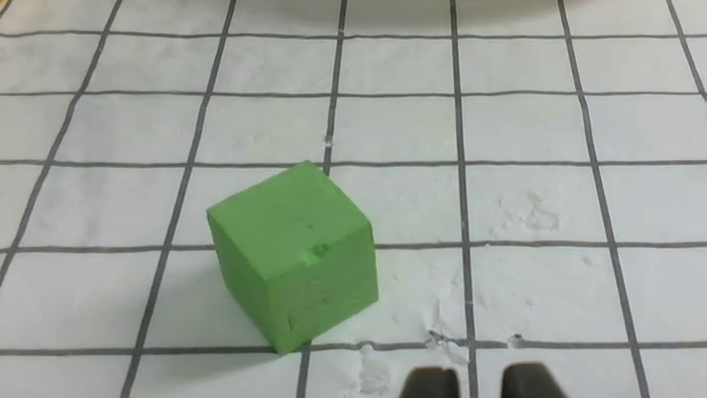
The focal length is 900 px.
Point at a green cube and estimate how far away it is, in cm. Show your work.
Position in the image: (292, 234)
Endpoints: (257, 184), (338, 323)
Apparent span = √((338 - 257)² + (323 - 184)²) = 161 px
True span ≈ 4.7 cm
Distance from the camera = focal length × true span / apparent span = 900 × 4.7 / 161 = 26.3 cm
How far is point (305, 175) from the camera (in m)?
0.261
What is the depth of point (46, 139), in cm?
32.7
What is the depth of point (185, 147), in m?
0.325
